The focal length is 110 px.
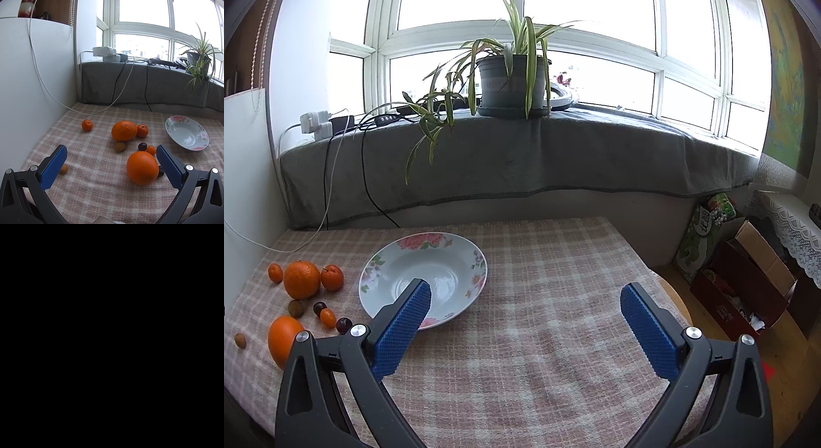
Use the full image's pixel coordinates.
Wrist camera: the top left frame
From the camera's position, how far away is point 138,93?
1.529 ft

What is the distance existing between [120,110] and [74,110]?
20.3 centimetres

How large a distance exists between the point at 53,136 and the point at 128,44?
3.862 feet

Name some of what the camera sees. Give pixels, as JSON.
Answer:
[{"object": "white panel", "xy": [19, 77]}]

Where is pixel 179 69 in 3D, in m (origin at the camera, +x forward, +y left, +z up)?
(0.502, -0.399, 0.256)

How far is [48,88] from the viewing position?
12.39 inches

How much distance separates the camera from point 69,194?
0.156m

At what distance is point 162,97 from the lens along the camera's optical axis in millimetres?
454

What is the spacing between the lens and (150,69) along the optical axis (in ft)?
1.336

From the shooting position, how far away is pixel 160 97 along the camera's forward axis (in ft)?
1.497

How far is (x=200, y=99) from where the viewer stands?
383mm

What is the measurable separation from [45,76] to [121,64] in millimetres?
305

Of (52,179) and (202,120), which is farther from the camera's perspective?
(202,120)

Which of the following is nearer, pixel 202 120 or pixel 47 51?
pixel 47 51

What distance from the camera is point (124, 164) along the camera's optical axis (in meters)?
0.233

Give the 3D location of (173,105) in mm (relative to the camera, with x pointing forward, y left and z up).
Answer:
(459, -298, 31)

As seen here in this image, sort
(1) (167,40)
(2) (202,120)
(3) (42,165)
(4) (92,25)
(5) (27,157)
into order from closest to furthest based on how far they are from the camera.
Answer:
1. (3) (42,165)
2. (5) (27,157)
3. (2) (202,120)
4. (4) (92,25)
5. (1) (167,40)

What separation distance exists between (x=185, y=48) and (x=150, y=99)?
1.038 metres
